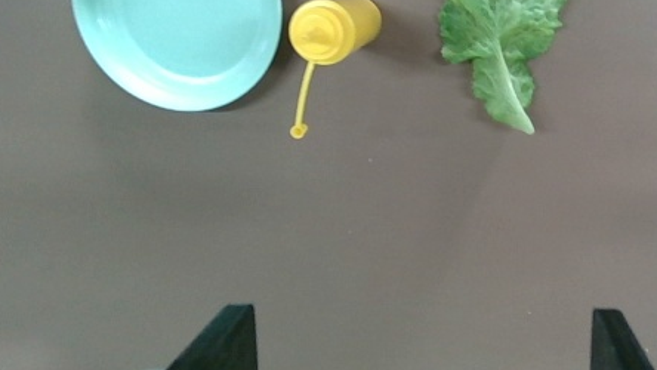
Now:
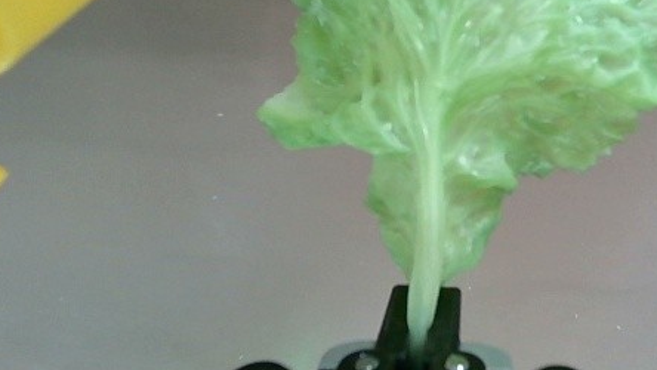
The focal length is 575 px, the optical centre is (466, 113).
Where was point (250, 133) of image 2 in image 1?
[387, 173]
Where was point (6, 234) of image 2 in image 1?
[179, 276]
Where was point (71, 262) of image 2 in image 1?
[219, 304]
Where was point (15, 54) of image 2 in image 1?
[349, 48]
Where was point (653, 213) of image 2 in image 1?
out of view
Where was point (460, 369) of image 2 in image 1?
on the gripper
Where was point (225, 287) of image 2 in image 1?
[336, 324]
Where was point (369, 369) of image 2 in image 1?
on the gripper
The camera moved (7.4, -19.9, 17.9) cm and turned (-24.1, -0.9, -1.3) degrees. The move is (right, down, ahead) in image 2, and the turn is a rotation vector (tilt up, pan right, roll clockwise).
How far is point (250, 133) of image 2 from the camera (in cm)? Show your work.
Same point in image 1: (387, 173)
Lens distortion: small
Without the rotation = (387, 173) rotated by (24.1, 0.9, 1.3) degrees = (394, -77)
Disparity in y = -77 − 133 = -210 px
Pixels from centre = -77 − 113 = -190 px
Depth = (focal length × move down − pixels from centre × move ahead) / disparity = (575 × (-19.9) − (-190) × 17.9) / (-210) = (-11442.5 − (-3401)) / (-210) = -8041.5 / (-210) = 38.3 cm
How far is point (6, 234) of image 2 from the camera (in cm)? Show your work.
Same point in image 1: (179, 276)
Lens distortion: small
Without the rotation = (179, 276) rotated by (24.1, 0.9, 1.3) degrees = (197, 23)
Disparity in y = 23 − 234 = -211 px
Pixels from centre = 23 − 113 = -90 px
Depth = (focal length × move down − pixels from centre × move ahead) / disparity = (575 × (-19.9) − (-90) × 17.9) / (-211) = (-11442.5 − (-1611)) / (-211) = -9831.5 / (-211) = 46.6 cm
